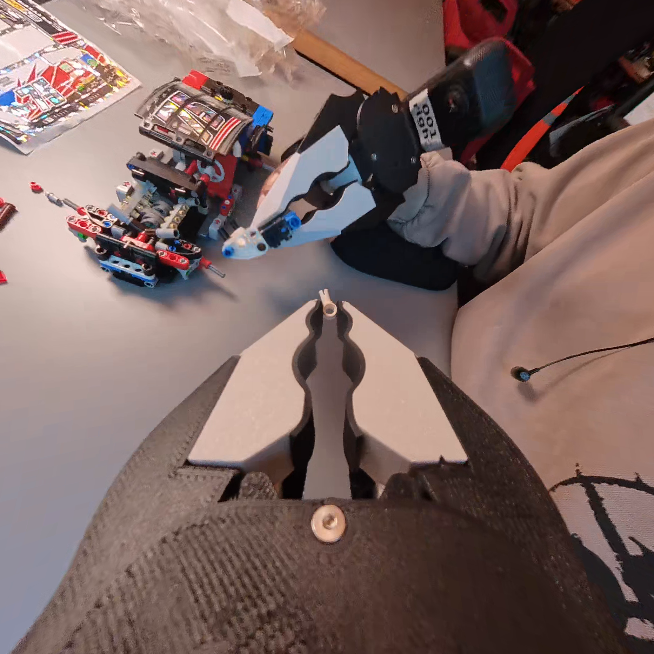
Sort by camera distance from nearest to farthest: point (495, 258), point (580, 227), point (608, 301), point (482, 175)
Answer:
1. point (608, 301)
2. point (580, 227)
3. point (482, 175)
4. point (495, 258)

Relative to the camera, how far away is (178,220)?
236 millimetres

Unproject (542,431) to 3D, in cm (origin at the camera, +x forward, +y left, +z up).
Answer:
(21.3, -16.5, -8.0)

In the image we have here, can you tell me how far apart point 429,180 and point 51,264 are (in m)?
0.35

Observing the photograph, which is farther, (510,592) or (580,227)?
(580,227)

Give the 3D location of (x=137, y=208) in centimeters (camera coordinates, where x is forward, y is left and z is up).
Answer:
(23.1, 15.2, 9.5)

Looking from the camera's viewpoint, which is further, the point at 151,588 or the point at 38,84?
the point at 38,84

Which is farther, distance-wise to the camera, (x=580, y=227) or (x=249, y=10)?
(x=249, y=10)

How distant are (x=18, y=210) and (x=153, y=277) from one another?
4.69 inches

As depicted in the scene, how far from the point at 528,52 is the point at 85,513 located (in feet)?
5.28

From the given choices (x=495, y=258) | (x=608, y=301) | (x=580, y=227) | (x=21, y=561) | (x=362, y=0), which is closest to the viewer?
(x=21, y=561)

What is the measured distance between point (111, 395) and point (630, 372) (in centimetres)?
35.3

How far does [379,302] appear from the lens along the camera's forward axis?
1.066 ft

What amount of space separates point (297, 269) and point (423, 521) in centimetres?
27.5

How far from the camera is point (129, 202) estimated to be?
0.23 meters

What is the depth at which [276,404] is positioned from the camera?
0.256ft

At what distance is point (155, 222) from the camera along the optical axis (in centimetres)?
22.9

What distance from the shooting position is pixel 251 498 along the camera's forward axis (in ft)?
0.19

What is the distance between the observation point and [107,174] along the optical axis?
10.65 inches

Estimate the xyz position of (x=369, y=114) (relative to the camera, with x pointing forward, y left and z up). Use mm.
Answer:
(213, -32, 159)

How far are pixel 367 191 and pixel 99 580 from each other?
0.809 feet

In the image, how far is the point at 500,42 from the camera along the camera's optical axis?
154 mm

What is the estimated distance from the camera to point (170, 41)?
0.35 m
